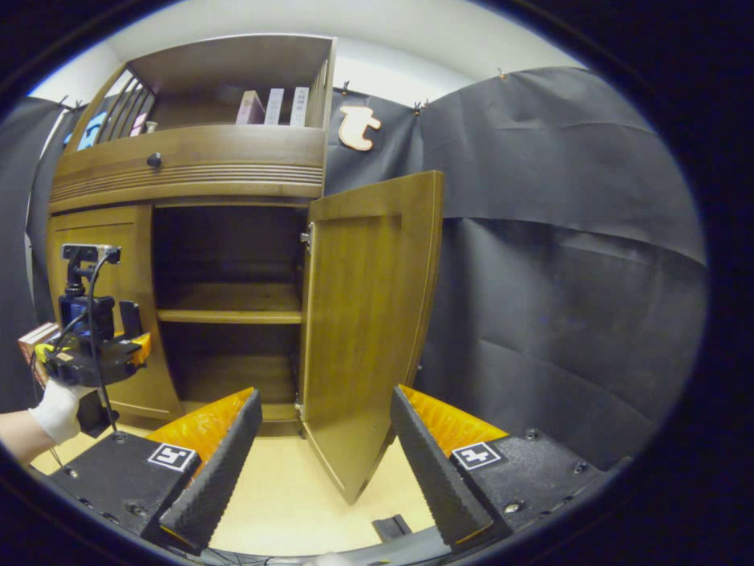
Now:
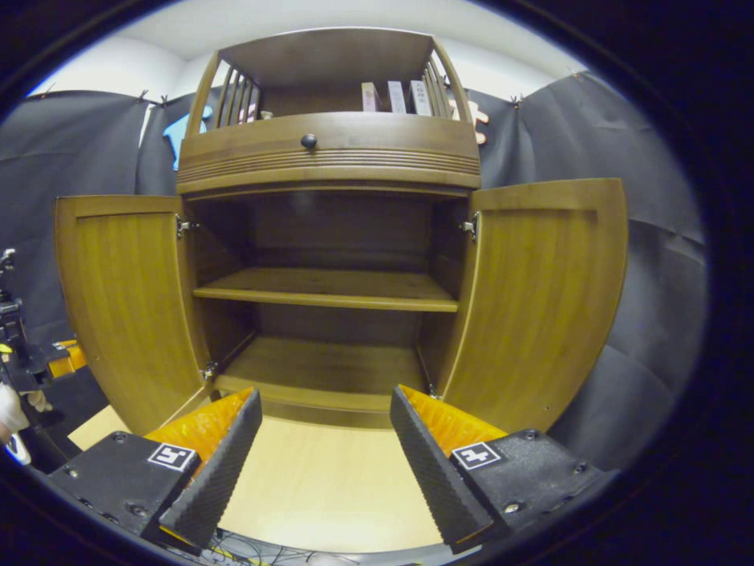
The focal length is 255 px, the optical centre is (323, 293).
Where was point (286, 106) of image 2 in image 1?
[173, 116]
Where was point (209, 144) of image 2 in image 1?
[77, 164]
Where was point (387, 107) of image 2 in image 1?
[263, 116]
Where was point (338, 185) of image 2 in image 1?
[177, 203]
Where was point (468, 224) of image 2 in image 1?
[304, 235]
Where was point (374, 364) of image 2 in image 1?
[245, 374]
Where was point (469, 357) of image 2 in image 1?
[315, 368]
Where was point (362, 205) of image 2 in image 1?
[226, 217]
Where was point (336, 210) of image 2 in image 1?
[200, 222]
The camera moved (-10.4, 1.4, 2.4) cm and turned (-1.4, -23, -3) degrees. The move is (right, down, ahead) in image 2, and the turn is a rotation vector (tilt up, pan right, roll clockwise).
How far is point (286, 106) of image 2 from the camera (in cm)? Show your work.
Same point in image 1: (173, 116)
Lens distortion: too large to triangulate
Depth by eye ~ 66.6 cm
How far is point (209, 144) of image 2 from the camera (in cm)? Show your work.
Same point in image 1: (77, 164)
Lens distortion: too large to triangulate
Depth by eye ~ 38.9 cm
